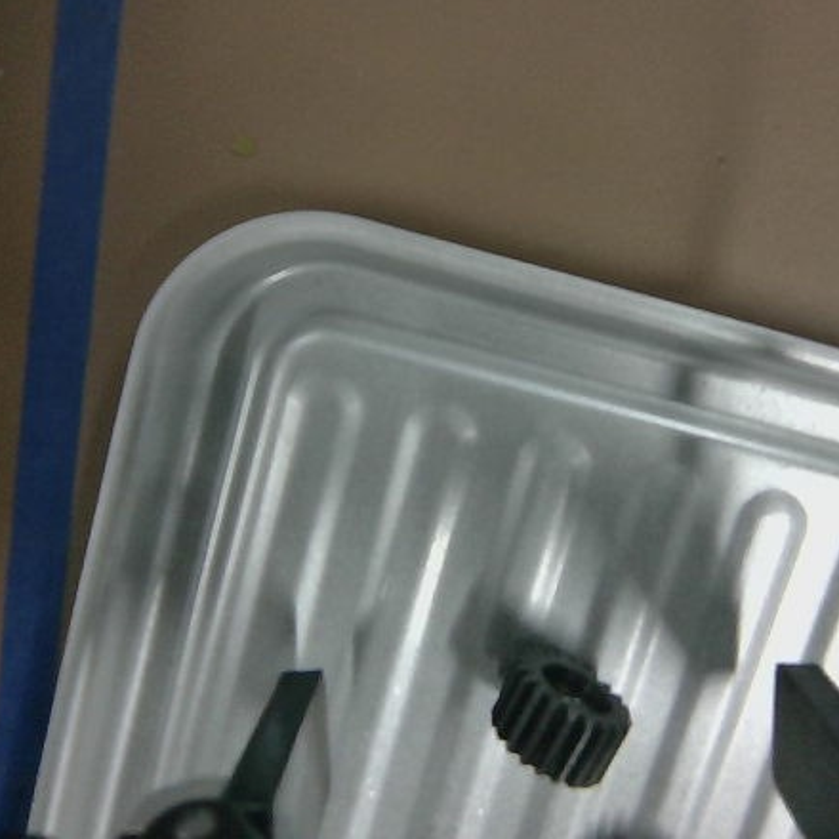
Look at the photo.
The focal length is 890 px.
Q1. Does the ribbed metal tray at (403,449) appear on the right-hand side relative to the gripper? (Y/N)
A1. N

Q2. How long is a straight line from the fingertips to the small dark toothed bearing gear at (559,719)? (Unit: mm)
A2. Approx. 21 mm

